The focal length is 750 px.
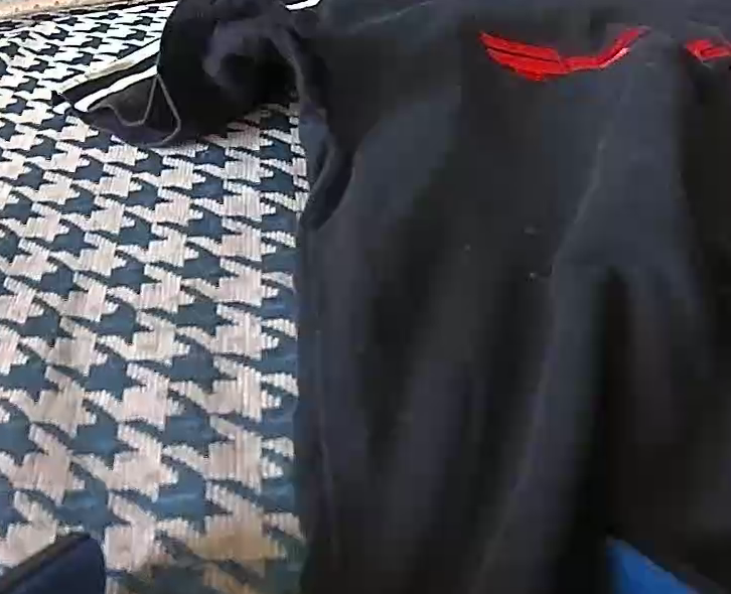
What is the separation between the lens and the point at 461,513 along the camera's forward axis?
0.156 meters

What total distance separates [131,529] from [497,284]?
4.65 inches

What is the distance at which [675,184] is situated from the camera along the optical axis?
0.789 feet

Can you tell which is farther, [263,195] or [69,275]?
[263,195]

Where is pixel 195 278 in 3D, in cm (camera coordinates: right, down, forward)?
(-5.2, -0.6, 22.7)

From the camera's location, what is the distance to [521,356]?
19.0 cm

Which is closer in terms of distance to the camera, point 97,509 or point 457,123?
point 97,509

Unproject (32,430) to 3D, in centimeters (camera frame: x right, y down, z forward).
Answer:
(-8.7, 3.4, 17.9)

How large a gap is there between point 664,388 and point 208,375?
0.118 m

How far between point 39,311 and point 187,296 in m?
0.047

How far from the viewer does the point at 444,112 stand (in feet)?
0.868

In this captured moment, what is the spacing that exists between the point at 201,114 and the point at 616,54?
0.193 meters

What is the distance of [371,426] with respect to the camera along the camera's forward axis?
17.3 centimetres

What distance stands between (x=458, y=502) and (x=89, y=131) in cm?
22.9

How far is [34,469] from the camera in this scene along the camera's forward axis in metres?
0.170

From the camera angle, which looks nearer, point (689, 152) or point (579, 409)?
point (579, 409)

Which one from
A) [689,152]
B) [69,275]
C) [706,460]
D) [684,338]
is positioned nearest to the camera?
[706,460]

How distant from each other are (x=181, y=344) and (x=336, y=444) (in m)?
0.060

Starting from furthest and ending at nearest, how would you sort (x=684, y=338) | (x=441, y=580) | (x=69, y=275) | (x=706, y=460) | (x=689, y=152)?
1. (x=689, y=152)
2. (x=69, y=275)
3. (x=684, y=338)
4. (x=706, y=460)
5. (x=441, y=580)

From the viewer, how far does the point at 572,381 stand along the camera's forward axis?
0.175 metres

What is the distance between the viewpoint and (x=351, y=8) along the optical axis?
0.355 m

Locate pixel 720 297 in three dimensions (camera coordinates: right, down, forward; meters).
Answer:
(0.104, -0.001, 0.203)

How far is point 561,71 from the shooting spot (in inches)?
12.44
